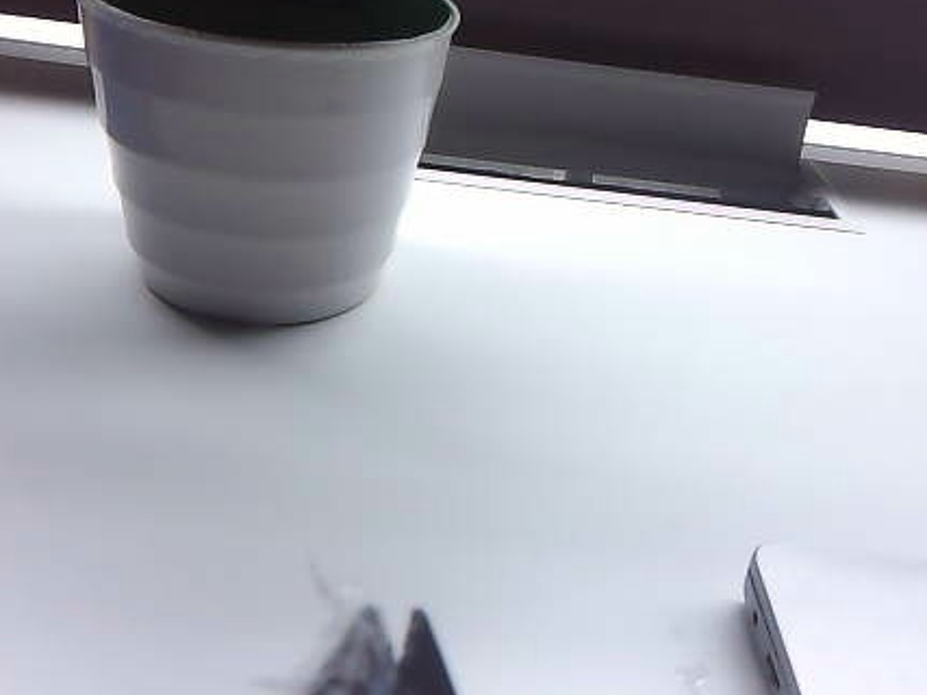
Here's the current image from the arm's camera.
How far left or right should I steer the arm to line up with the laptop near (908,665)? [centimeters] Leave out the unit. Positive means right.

13.0

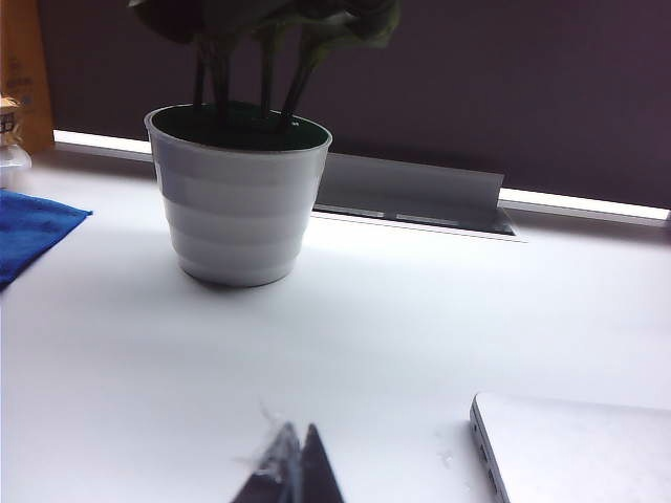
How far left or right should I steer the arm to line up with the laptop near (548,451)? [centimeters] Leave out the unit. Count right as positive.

13.0

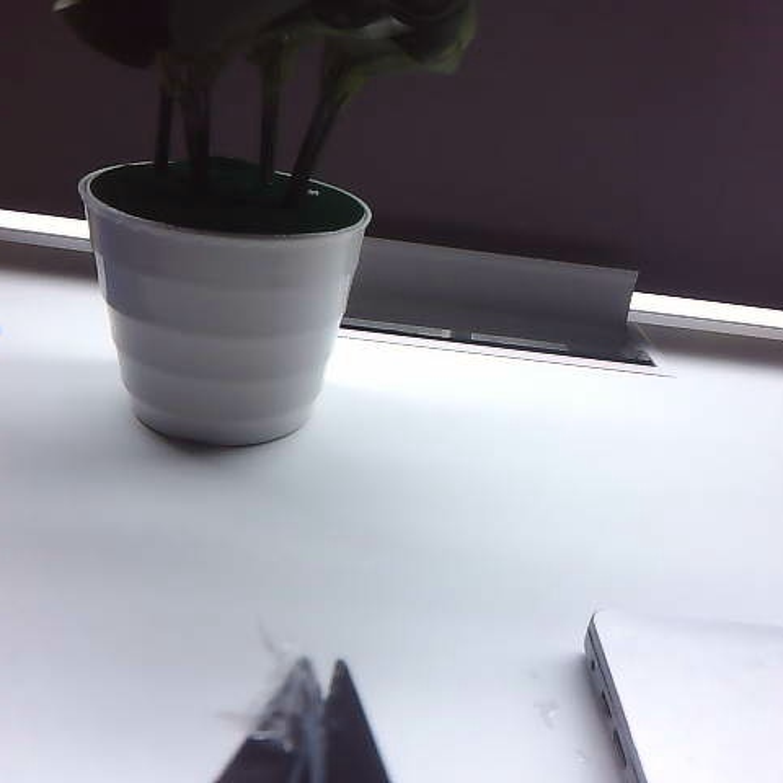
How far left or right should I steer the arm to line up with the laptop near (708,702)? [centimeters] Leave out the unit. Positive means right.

13.0

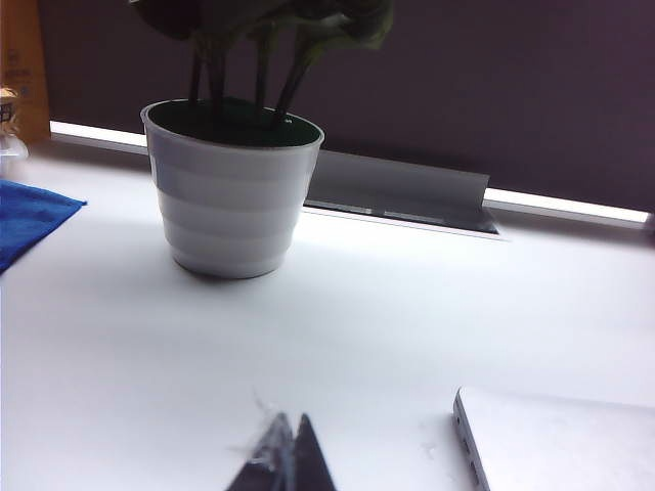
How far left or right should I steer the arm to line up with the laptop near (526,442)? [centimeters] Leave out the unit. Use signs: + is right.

12.5

